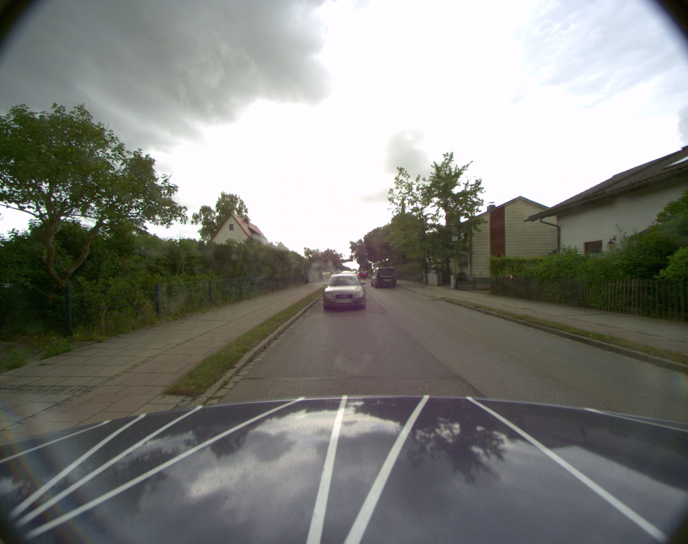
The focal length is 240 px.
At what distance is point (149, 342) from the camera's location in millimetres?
5391

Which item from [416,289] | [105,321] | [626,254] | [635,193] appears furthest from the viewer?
[416,289]

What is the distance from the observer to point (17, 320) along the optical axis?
5776 mm

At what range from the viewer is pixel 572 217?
13497 millimetres

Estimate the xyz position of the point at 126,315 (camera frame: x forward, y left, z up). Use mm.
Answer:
(5815, 5259, -974)

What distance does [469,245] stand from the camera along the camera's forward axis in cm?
2544

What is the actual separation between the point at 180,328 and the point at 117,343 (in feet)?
4.93

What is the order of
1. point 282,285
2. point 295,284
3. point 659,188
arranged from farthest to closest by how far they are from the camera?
point 295,284 → point 282,285 → point 659,188

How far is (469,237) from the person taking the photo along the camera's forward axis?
2544cm

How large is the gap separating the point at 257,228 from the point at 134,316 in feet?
122

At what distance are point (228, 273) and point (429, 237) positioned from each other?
22.8 meters

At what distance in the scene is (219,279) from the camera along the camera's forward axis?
11.0m

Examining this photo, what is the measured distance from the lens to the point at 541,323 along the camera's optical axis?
6929mm

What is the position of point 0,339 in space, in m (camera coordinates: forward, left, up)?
(4.93, 7.05, -1.33)

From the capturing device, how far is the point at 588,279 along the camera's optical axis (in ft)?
26.1

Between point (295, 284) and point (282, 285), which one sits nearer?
point (282, 285)

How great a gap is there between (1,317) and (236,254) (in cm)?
761

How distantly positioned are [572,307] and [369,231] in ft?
162

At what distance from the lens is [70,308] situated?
17.3ft

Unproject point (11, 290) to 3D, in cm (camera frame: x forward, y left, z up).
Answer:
(572, 790, -38)

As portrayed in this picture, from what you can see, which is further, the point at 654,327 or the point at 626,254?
the point at 626,254

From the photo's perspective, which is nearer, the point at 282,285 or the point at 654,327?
the point at 654,327

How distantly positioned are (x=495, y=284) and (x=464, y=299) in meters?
1.94
